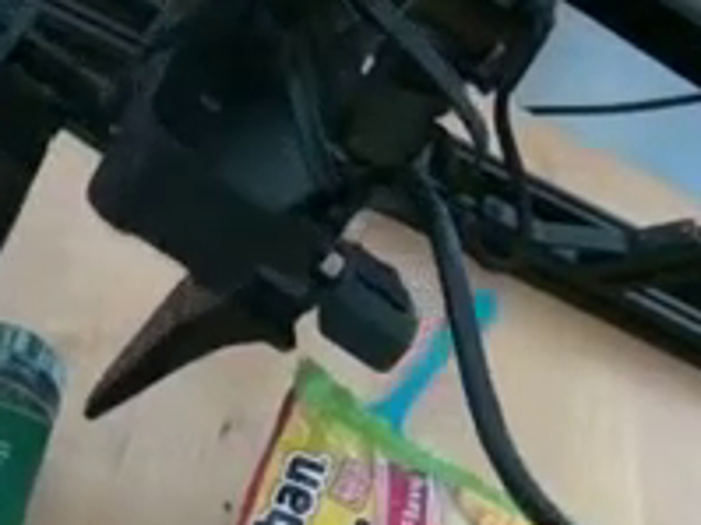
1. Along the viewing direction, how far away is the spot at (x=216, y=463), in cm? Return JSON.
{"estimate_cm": 43.4}
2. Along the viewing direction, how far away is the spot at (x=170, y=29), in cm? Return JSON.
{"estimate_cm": 31.2}
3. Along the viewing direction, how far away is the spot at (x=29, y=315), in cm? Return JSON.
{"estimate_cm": 44.2}
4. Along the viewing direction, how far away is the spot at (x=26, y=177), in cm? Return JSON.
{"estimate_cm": 32.9}
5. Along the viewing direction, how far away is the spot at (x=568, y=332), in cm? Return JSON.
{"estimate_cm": 61.8}
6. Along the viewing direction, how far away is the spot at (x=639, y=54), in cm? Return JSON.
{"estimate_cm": 91.0}
